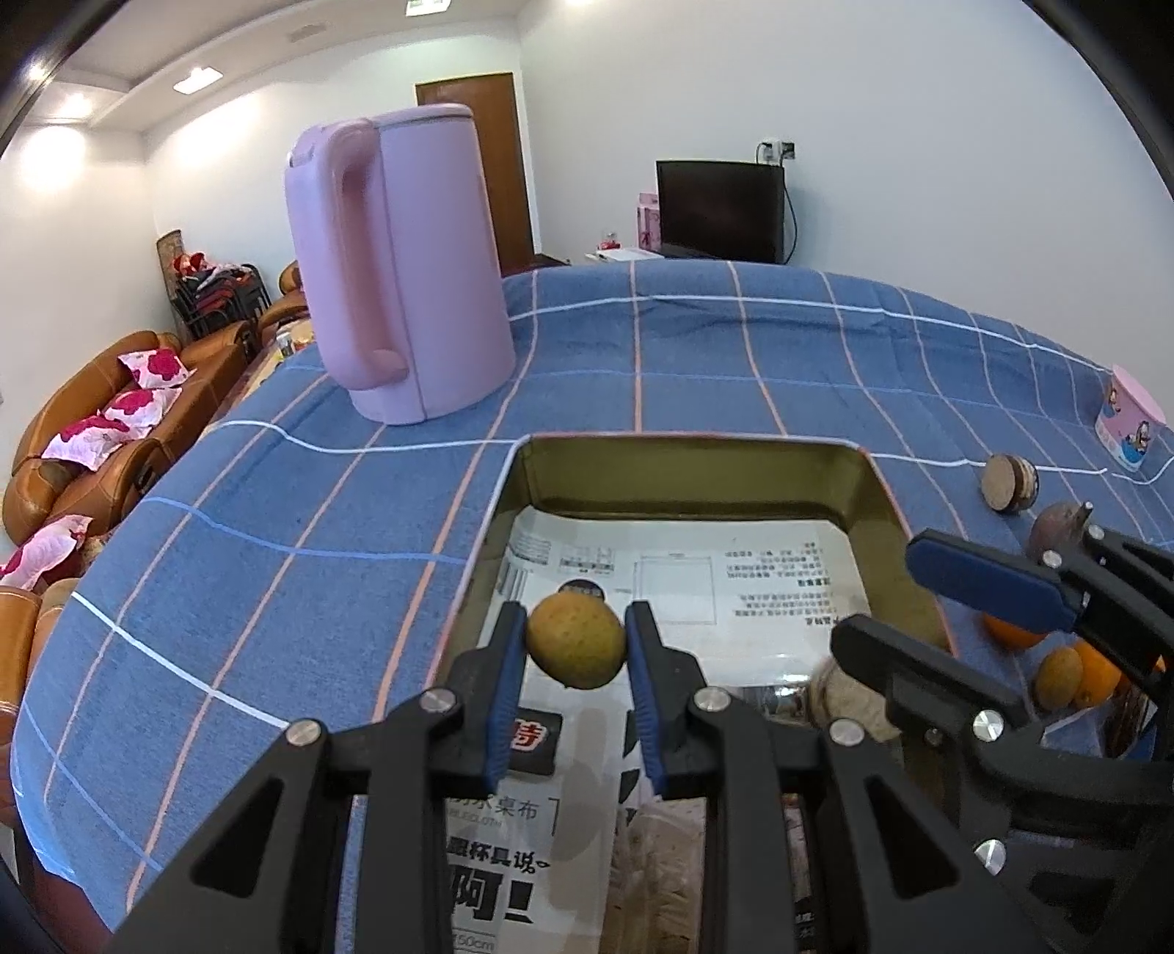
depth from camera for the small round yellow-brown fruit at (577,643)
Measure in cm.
About 10.1 cm from the camera.
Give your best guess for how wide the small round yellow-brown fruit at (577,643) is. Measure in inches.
I'd estimate 1.0 in.
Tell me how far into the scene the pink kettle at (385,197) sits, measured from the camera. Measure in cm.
About 19.5 cm from the camera.
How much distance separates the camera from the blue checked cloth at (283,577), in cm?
It's 18.9 cm away.
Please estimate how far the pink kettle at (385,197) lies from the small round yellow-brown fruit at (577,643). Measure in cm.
Looks like 25.1 cm.
